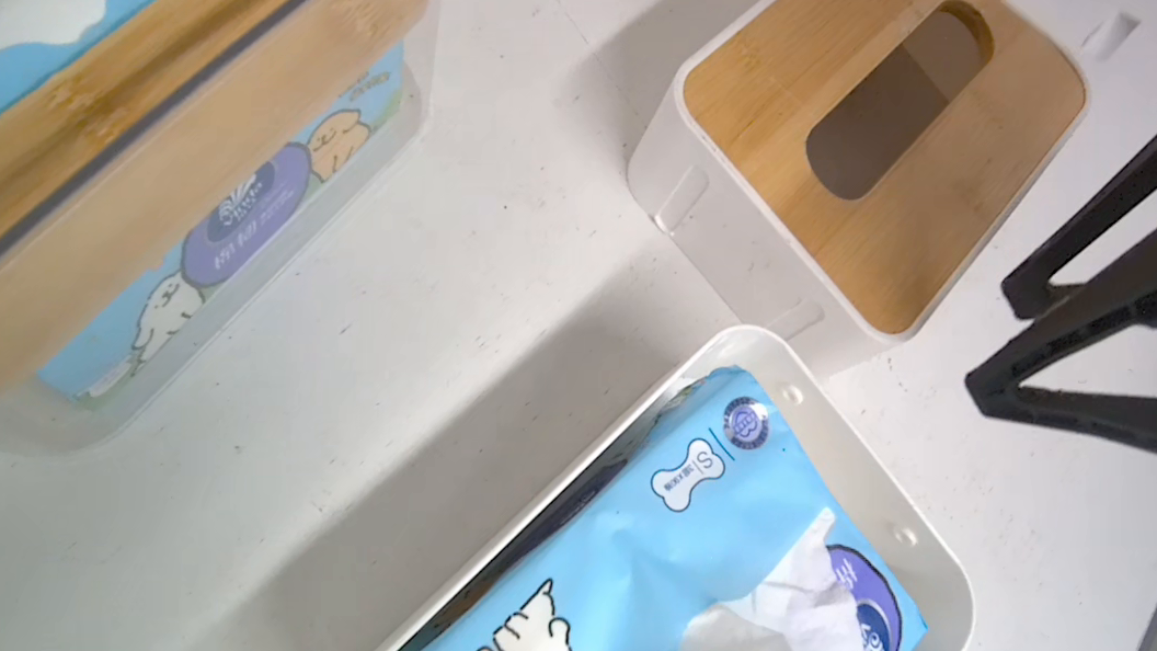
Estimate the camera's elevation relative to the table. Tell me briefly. The camera is 26.2cm above the table.
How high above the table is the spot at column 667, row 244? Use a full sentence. Measured up from the table, the spot at column 667, row 244 is at 0.0cm.
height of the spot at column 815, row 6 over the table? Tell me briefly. The spot at column 815, row 6 is 5.7cm above the table.
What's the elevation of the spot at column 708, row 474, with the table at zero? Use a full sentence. Relative to the table, the height of the spot at column 708, row 474 is 6.8cm.
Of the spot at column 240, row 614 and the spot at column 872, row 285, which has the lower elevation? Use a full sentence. The one that's lower is the spot at column 240, row 614.
